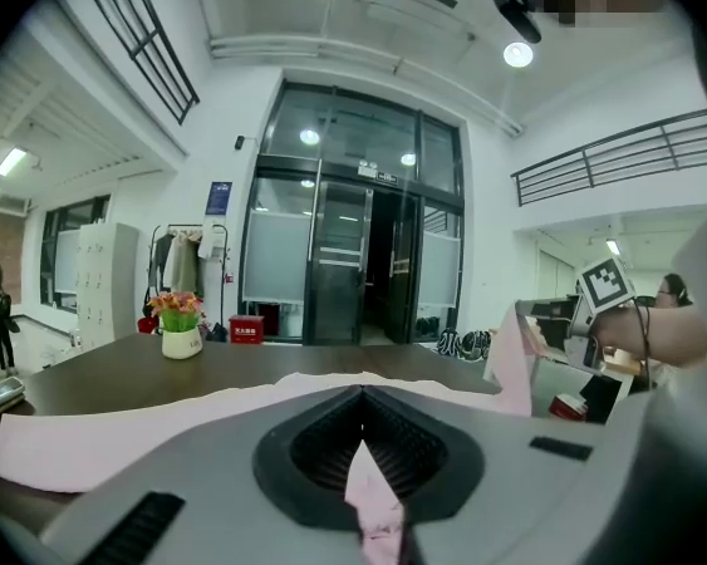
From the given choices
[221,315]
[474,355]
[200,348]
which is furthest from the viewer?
[474,355]

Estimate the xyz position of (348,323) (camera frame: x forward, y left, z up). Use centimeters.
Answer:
(272.8, 7.4, -59.7)

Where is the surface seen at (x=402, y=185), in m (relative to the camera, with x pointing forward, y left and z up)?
(2.766, -0.759, 1.537)

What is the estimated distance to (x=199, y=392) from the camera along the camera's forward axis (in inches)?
11.78

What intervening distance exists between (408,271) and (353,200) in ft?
4.562

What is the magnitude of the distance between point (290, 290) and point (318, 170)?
1.763m

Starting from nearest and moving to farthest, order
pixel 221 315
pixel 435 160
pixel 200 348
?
pixel 200 348 < pixel 221 315 < pixel 435 160

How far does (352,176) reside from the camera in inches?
102.46

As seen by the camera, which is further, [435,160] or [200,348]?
[435,160]

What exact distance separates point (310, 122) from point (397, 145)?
151.8 cm

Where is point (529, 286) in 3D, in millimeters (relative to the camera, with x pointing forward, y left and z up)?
(3217, -3796, -53)

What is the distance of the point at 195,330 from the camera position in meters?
0.477

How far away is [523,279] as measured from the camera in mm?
3149

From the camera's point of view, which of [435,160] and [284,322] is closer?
[284,322]

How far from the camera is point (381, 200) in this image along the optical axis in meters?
2.915

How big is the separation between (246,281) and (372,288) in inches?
77.49

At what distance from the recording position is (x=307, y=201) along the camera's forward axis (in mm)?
2594

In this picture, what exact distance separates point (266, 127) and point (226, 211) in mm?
1573

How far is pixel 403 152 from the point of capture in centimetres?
294.6

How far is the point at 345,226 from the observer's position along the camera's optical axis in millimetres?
2682

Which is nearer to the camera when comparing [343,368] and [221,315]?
[343,368]

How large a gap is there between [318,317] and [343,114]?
3.403m

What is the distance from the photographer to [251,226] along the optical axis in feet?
8.022
